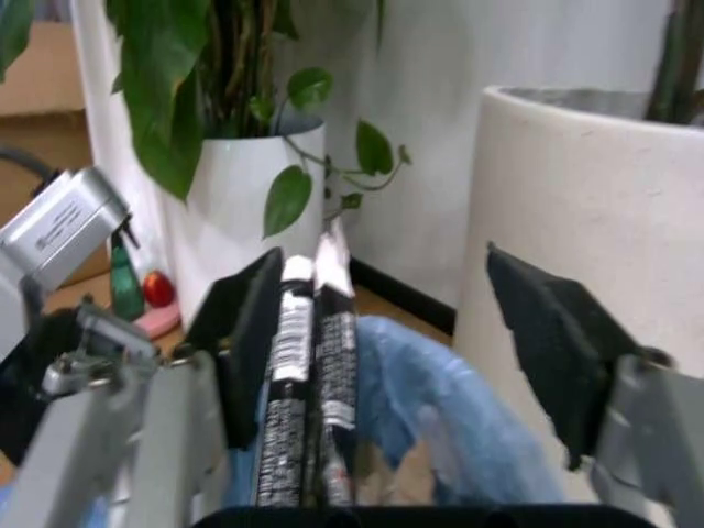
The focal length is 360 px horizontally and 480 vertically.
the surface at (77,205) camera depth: 0.16 m
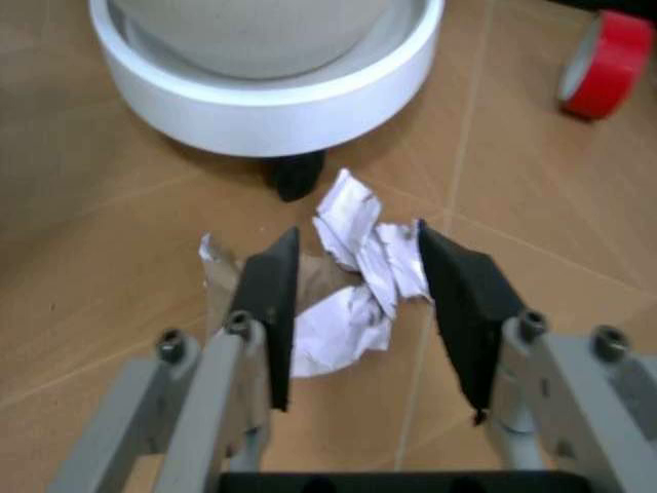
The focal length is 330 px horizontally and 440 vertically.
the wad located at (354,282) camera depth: 0.32 m
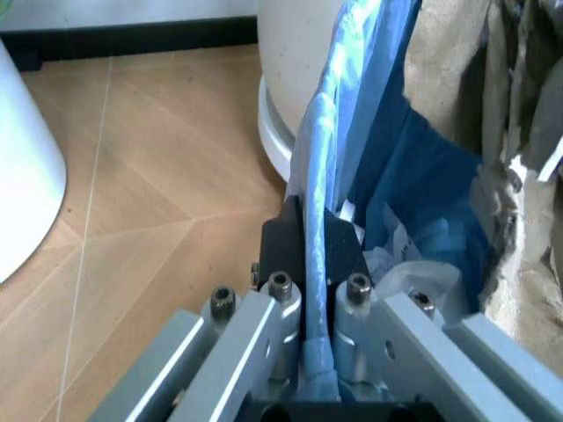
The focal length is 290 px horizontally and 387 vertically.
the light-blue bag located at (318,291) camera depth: 0.10 m
